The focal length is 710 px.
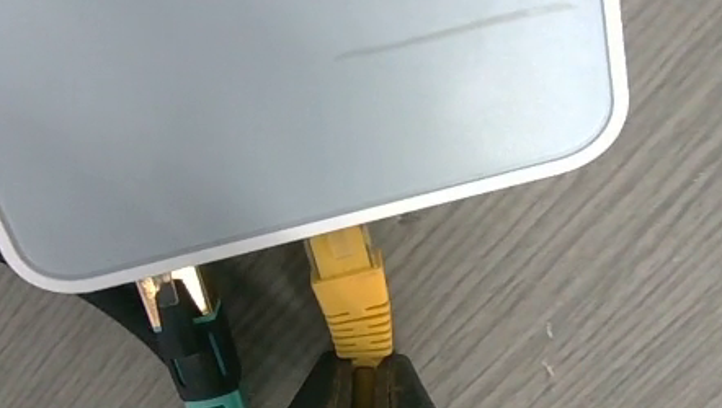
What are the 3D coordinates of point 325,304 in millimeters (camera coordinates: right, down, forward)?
(-6, 19, 128)

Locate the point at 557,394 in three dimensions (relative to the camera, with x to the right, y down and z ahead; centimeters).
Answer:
(4.4, 4.2, 15.3)

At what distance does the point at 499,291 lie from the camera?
145 millimetres

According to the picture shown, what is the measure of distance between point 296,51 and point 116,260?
46 mm

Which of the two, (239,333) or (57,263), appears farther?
(239,333)

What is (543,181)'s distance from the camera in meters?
0.138

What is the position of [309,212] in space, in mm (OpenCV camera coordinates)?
(-8, 2, 115)

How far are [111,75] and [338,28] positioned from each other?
0.035 meters

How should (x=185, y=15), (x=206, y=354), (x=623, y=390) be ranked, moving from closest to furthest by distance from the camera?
(x=185, y=15)
(x=206, y=354)
(x=623, y=390)

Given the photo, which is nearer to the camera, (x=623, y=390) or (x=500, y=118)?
(x=500, y=118)

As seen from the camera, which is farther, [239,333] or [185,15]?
[239,333]

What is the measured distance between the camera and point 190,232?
0.116 metres

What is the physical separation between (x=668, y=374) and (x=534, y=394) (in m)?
0.030

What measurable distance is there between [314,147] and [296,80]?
10mm

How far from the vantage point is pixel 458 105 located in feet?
0.358

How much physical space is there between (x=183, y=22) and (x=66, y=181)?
0.103 feet

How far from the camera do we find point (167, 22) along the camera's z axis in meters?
0.106

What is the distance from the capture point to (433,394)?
0.497 feet

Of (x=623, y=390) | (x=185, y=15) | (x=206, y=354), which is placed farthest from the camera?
(x=623, y=390)

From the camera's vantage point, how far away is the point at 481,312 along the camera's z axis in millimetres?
146

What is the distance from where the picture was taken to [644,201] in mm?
140

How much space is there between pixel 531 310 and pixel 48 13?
0.340 ft

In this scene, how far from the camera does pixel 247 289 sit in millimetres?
141
